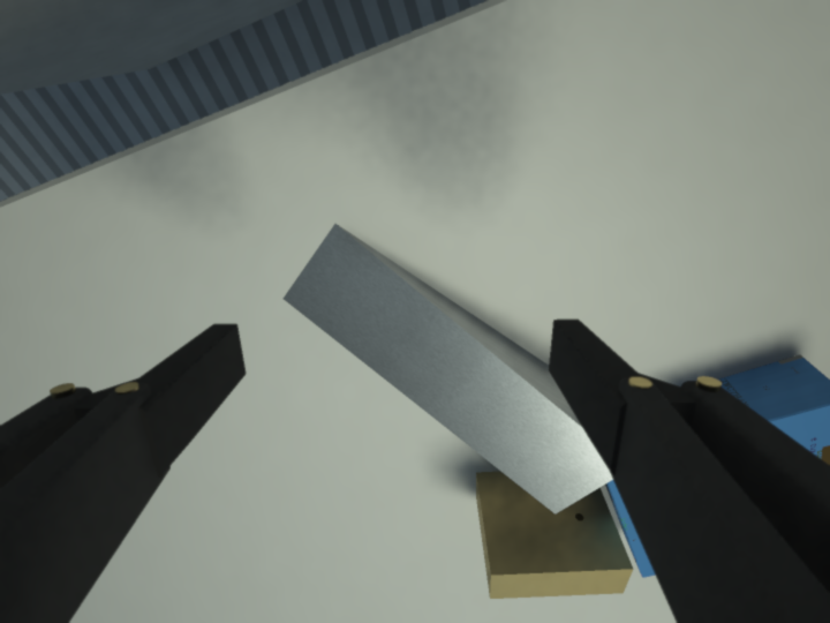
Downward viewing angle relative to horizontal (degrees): 56
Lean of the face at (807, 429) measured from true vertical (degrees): 90
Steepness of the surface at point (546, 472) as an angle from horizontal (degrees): 15
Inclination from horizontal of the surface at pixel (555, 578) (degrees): 1
